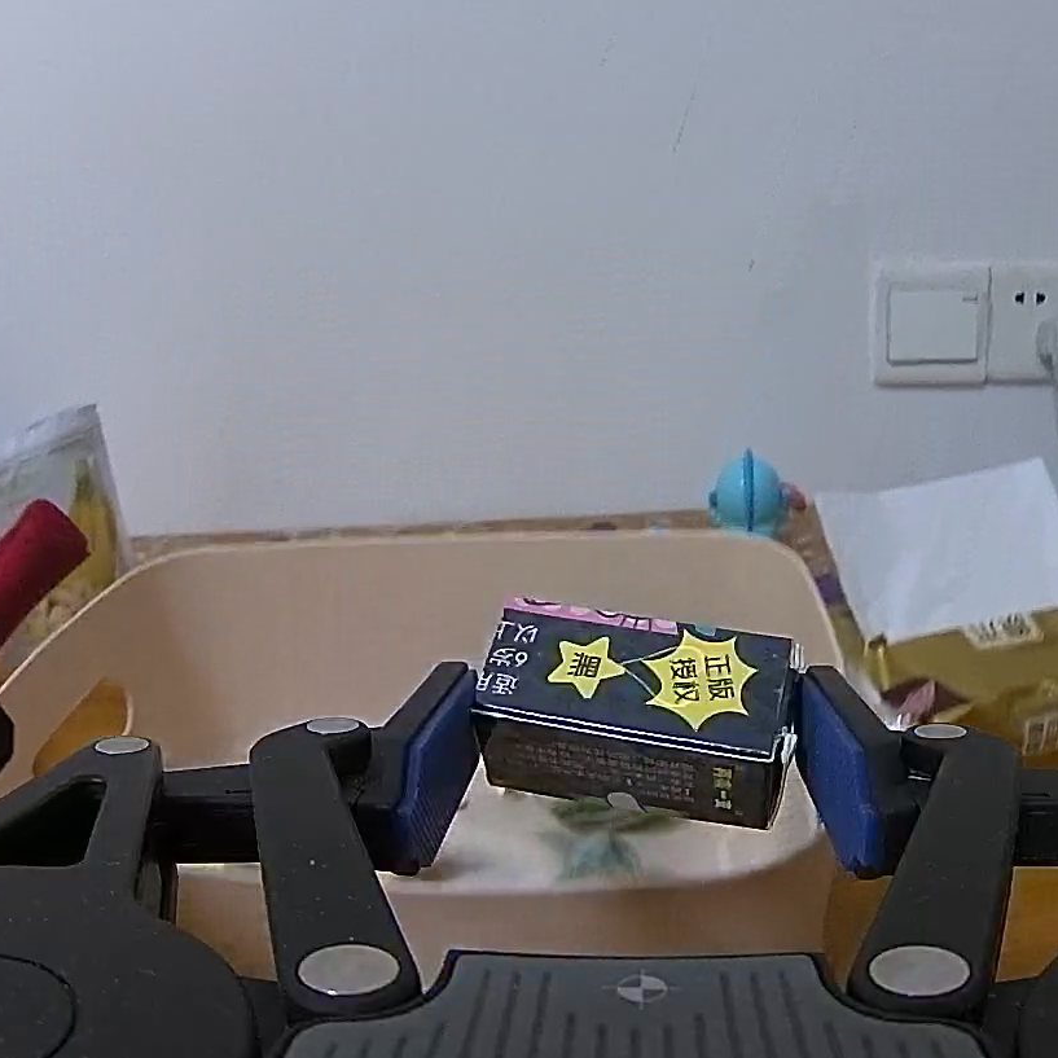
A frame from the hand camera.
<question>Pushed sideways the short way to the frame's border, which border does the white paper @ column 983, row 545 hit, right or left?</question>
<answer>Right.</answer>
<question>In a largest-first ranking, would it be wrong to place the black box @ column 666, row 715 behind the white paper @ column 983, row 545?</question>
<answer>No.</answer>
